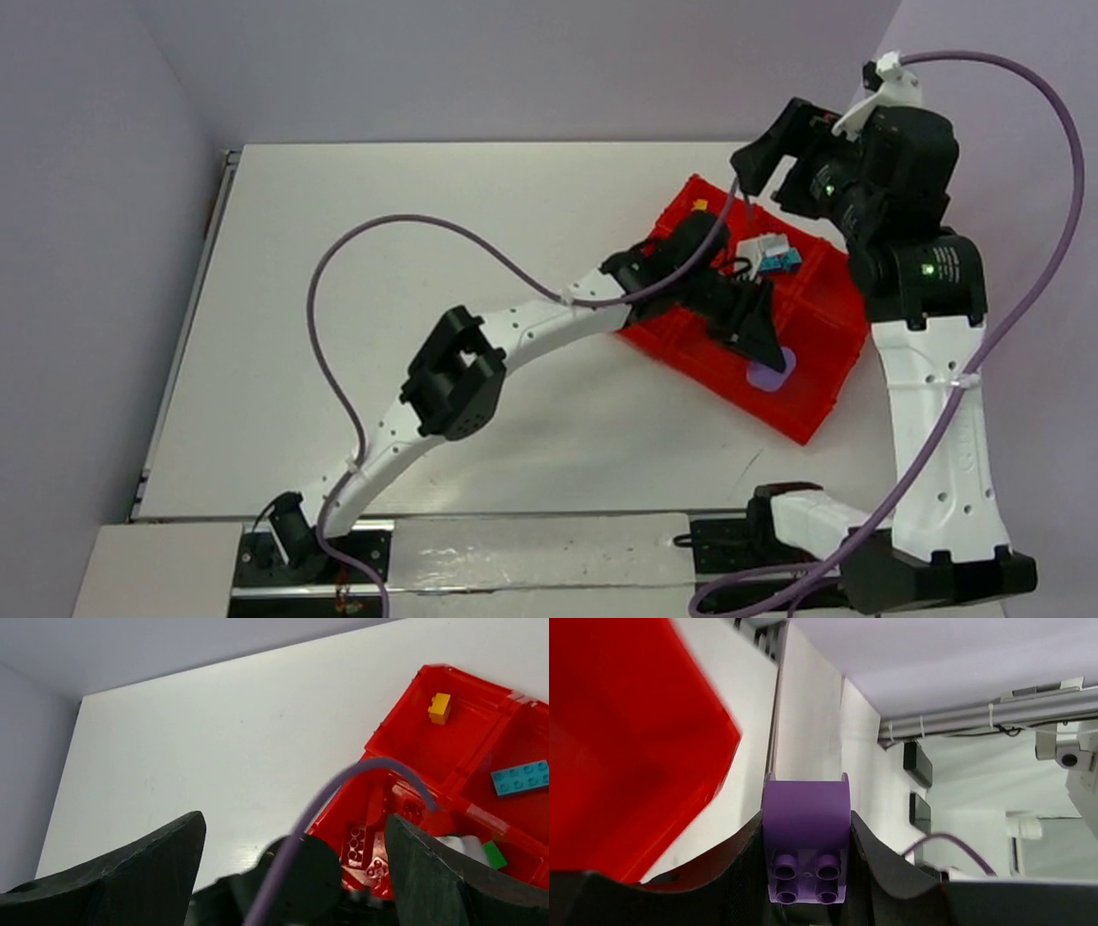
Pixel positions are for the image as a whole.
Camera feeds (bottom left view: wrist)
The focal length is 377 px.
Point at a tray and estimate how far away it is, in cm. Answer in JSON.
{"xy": [404, 730], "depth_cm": 51.7}
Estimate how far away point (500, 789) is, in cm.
45.4
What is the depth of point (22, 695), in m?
0.856
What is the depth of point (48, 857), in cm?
80.0
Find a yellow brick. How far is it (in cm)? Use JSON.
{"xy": [439, 706], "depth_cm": 51.1}
